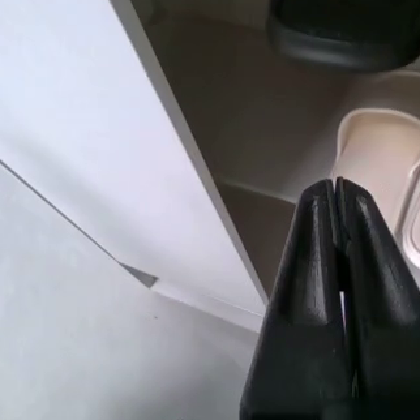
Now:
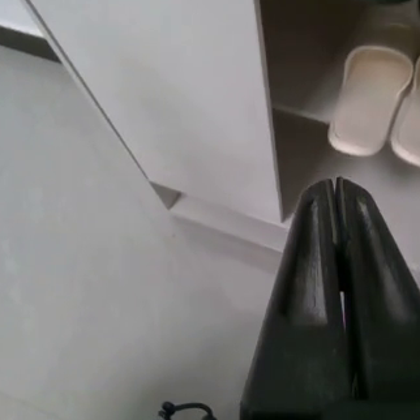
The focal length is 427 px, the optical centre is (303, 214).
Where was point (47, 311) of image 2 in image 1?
[5, 410]
